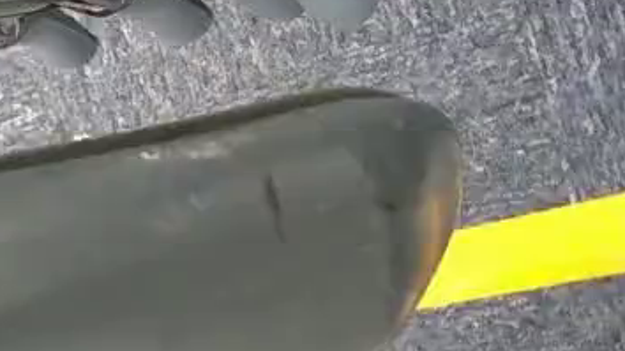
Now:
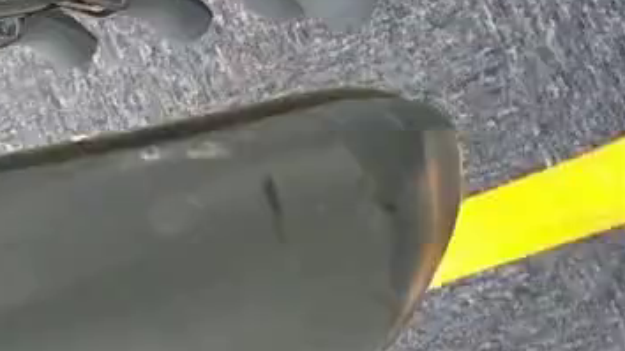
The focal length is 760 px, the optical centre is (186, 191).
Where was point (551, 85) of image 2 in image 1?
[587, 121]
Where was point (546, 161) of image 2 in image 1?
[570, 197]
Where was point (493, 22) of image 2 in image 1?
[537, 49]
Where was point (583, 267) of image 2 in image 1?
[593, 307]
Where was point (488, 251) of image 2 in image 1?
[498, 278]
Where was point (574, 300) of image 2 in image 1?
[579, 338]
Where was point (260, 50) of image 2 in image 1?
[295, 47]
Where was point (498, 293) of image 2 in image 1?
[504, 321]
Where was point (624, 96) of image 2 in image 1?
out of view
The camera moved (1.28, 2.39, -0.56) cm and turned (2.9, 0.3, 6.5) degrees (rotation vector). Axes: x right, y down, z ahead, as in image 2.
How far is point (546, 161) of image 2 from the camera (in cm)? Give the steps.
Match in image 1: (570, 197)
Lens distortion: small
With the camera's turn undone = (570, 197) rotated by (-2.9, -0.3, -6.5) degrees = (566, 192)
Disparity in y = 192 - 161 = 31 px
Pixels from centre = 192 - 191 = 1 px
Depth = (focal length · move down - pixels from centre · move ahead) / disparity = (760 · 2.39 - 1 · (-0.56)) / 31 = (1816.4 - (-0.56)) / 31 = 1816.96 / 31 = 58.6 cm
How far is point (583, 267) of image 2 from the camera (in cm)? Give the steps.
Match in image 1: (593, 307)
Lens distortion: small
With the camera's turn undone = (593, 307) rotated by (-2.9, -0.3, -6.5) degrees = (604, 299)
Disparity in y = 299 - 267 = 32 px
Pixels from centre = 299 - 191 = 108 px
Depth = (focal length · move down - pixels from centre · move ahead) / disparity = (760 · 2.39 - 108 · (-0.56)) / 32 = (1816.4 - (-60.48)) / 32 = 1876.88 / 32 = 58.7 cm
